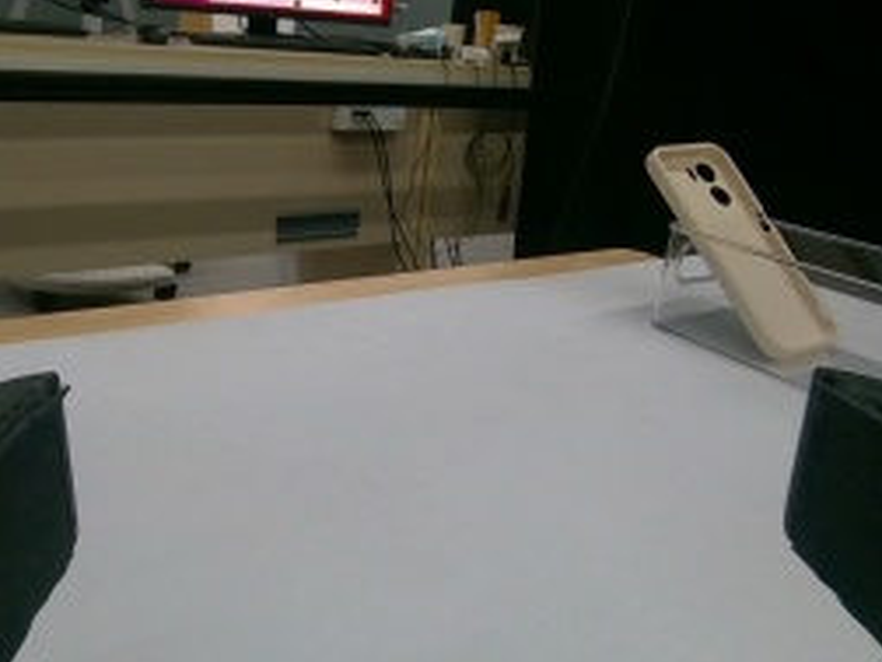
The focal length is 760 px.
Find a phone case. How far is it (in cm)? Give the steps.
Location: (705, 187)
Edge pixels: (676, 144), (809, 354)
Span in the image = √((809 - 676)² + (354 - 144)²) = 249 px
Actual span ≈ 17.2 cm
Depth = focal length · actual span / span in the image = 760 · 17.2 / 249 = 52.5 cm
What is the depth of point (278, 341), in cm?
46.6
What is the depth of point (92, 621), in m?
0.242
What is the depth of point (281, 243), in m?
1.693
